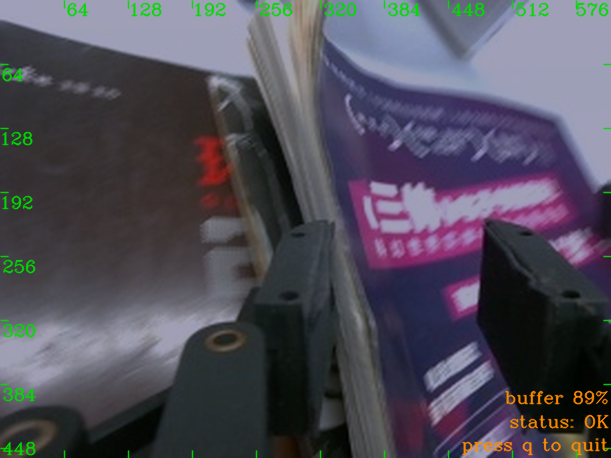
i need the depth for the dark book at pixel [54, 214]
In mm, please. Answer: 119 mm
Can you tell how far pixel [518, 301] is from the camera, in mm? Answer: 79 mm
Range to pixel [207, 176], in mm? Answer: 140 mm
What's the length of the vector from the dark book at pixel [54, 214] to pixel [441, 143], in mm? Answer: 128 mm
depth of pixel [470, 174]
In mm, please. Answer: 177 mm
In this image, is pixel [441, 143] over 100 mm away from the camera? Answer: yes
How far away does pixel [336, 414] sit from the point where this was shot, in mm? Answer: 99 mm
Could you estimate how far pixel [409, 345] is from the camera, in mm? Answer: 127 mm
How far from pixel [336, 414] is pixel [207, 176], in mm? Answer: 75 mm
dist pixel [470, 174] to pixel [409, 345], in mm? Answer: 80 mm
